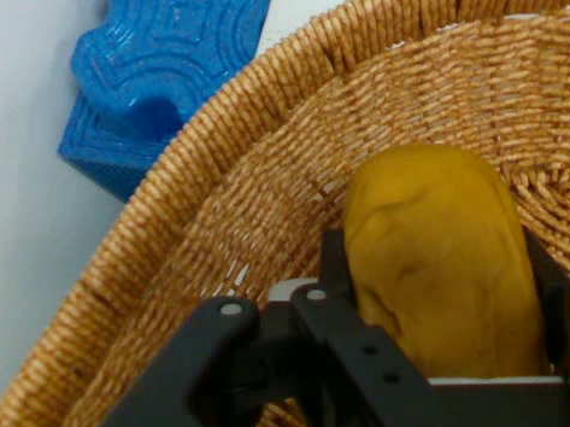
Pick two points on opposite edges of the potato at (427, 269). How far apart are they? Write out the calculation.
True size ≈ 3.9 cm
Opposite edges: (351, 285), (526, 250)
Size in the image = √((526 − 351)² + (285 − 250)²) = 178 px
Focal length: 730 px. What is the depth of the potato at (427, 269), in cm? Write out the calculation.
Depth = focal length × true size ÷ size in the image = 730 × 3.9 ÷ 178 = 16.0 cm
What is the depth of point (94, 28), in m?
0.444
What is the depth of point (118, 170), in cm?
43.0
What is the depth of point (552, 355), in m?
0.149
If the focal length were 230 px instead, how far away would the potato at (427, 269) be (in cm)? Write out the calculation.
Depth = focal length × true size ÷ size in the image = 230 × 3.9 ÷ 178 = 5.0 cm
